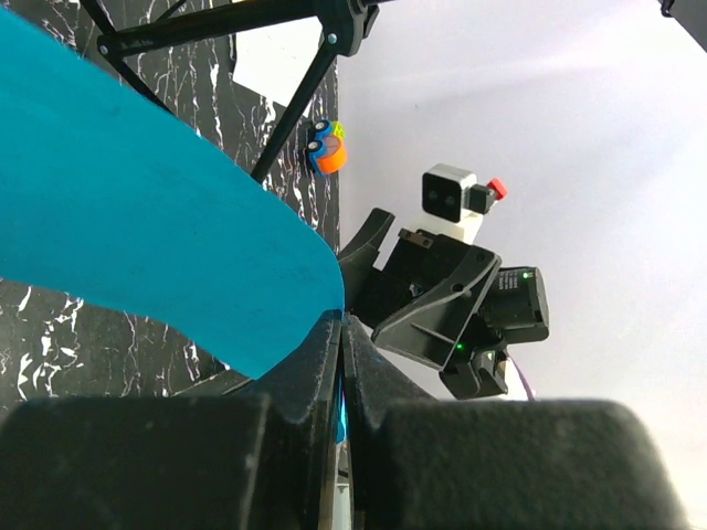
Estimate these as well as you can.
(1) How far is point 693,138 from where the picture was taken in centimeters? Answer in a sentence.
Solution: It's about 65.4cm away.
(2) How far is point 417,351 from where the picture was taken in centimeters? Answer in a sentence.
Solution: It's about 32.0cm away.
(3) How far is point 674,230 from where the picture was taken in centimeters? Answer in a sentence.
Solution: It's about 67.4cm away.
